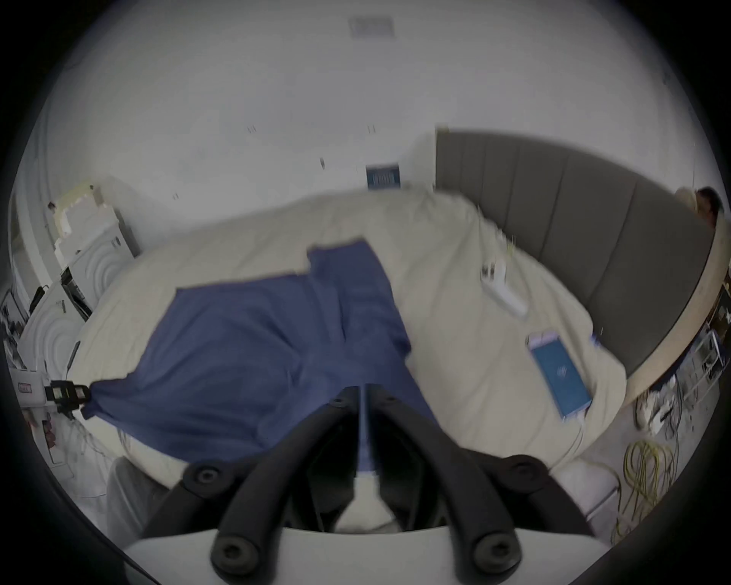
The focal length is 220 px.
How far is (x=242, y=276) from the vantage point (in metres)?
0.516

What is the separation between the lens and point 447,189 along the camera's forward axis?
2.787 feet

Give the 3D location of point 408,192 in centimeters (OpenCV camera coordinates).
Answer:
(18.6, -43.6, 85.9)

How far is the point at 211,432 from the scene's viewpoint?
0.219 m

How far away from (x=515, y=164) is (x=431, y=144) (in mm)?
730

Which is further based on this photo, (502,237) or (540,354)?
(502,237)

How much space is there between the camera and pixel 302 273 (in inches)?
19.20

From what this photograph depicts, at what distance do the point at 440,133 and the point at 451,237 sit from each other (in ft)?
2.240

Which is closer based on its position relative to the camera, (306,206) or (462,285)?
(462,285)

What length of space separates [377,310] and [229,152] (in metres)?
1.207

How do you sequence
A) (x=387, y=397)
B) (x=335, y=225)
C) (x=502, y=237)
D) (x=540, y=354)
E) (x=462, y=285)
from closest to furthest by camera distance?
(x=387, y=397) < (x=540, y=354) < (x=462, y=285) < (x=502, y=237) < (x=335, y=225)

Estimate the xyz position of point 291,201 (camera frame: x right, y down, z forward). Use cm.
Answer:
(-42.0, -51.7, 110.3)

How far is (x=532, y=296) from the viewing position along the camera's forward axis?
343 mm

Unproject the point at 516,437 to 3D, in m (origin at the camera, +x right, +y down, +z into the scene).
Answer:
(0.191, 0.183, 0.191)

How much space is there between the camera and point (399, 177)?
1072 mm

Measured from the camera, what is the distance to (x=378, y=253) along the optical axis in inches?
20.12

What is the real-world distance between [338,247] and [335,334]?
278 mm

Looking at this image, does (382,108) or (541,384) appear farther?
(382,108)

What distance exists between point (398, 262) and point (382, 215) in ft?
0.945

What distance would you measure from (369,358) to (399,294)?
149 millimetres

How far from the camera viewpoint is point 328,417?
0.074 m

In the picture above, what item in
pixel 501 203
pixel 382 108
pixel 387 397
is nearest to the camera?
pixel 387 397

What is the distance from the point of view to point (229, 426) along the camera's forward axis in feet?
0.767
